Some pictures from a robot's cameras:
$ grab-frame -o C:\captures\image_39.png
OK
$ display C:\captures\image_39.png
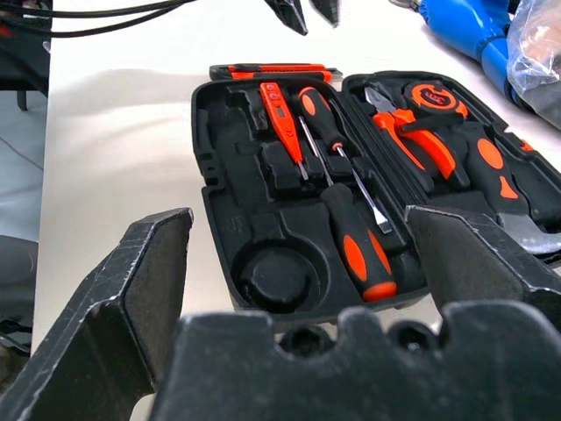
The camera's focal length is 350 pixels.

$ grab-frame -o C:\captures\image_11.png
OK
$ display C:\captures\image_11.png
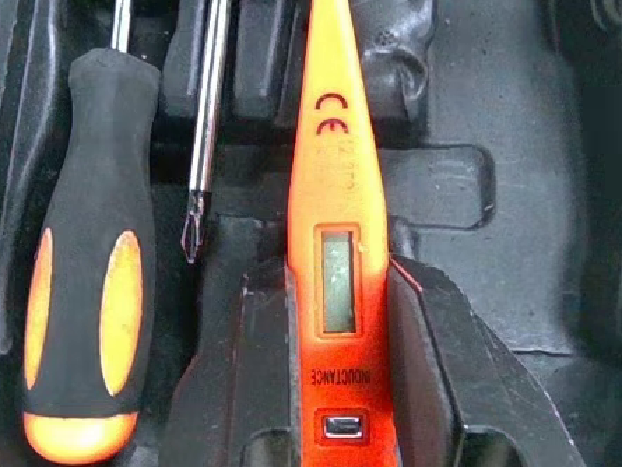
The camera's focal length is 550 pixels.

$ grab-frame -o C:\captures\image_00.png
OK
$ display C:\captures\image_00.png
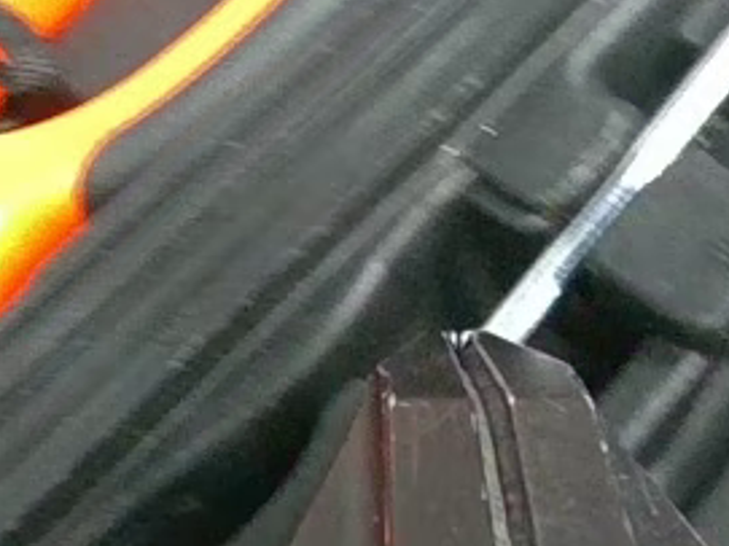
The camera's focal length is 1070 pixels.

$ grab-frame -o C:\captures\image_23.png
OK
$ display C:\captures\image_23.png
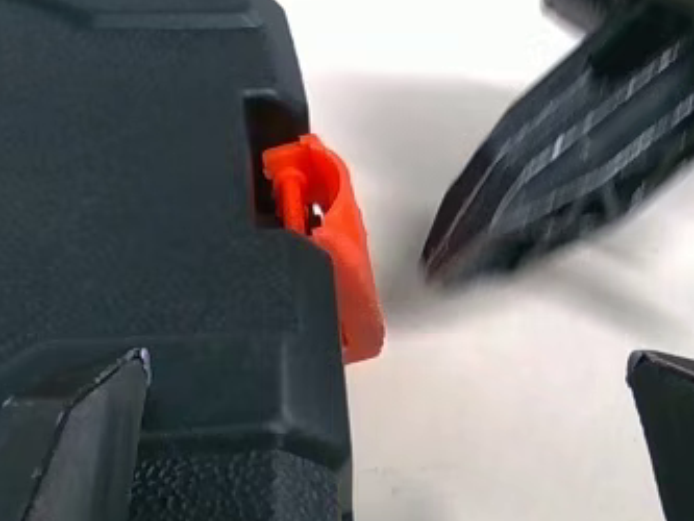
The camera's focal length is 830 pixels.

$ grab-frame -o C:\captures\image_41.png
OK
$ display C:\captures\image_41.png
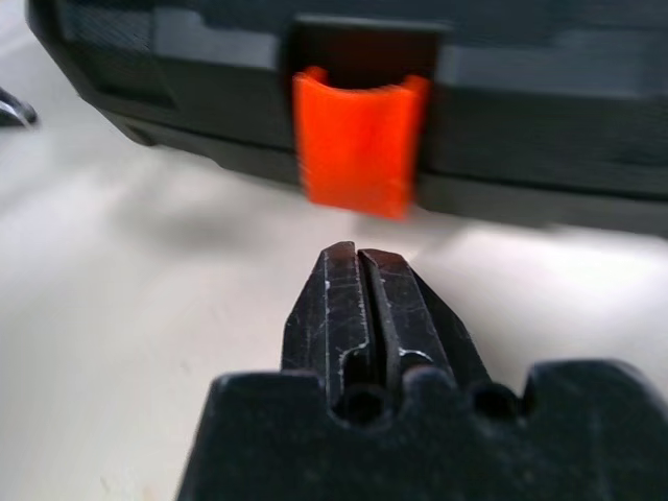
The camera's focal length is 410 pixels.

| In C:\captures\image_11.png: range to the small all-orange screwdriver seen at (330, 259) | 9 cm |
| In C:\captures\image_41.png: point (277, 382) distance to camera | 6 cm |
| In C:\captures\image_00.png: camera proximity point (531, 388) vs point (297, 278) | Point (531, 388) |
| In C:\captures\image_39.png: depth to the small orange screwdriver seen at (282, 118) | 31 cm |
